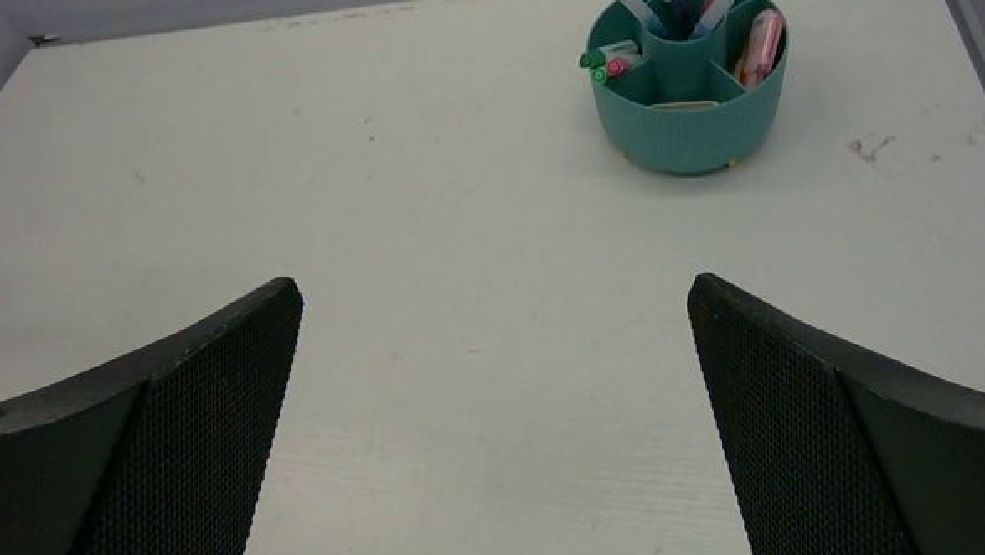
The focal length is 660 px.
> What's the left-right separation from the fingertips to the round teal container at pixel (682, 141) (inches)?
It's 5.4 in to the right.
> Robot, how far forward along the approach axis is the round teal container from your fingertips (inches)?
That'd be 10.3 in.
